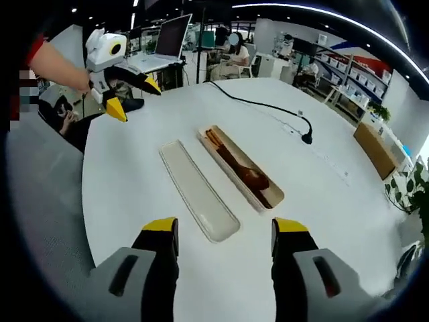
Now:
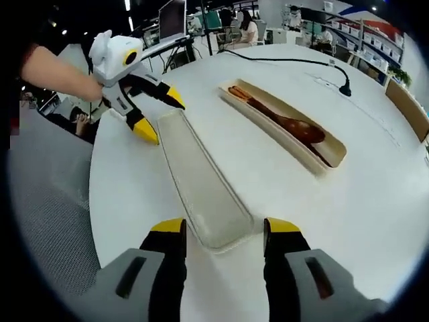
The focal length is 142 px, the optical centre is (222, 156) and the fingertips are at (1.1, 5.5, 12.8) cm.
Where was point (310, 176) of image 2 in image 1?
[254, 212]
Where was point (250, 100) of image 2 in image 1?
[220, 146]
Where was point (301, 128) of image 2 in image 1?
[252, 177]
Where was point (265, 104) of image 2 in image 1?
[231, 152]
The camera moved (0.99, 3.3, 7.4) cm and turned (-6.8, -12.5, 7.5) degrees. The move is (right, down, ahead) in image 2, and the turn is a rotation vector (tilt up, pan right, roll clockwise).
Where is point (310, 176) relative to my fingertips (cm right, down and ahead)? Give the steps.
Same point in image 1: (254, 212)
Lens distortion: too large to triangulate
Depth ≈ 13.9 cm
Right of the camera ≈ 10.0 cm
Down from the camera ≈ 2.2 cm
From the fingertips = (right, down, depth) - fingertips = (10.0, 2.2, 13.9) - (1.1, 5.5, 12.8) = (8.9, -3.3, 1.1) cm
If I closed now, would that point be between the fingertips? no
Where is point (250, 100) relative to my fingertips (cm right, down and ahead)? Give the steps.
Same point in image 1: (220, 146)
Lens distortion: too large to triangulate
Depth ≈ 22.3 cm
Right of the camera ≈ 4.7 cm
Down from the camera ≈ -9.5 cm
From the fingertips = (right, down, depth) - fingertips = (4.7, -9.5, 22.3) - (1.1, 5.5, 12.8) = (3.6, -15.0, 9.5) cm
If I closed now, would that point be between the fingertips? no
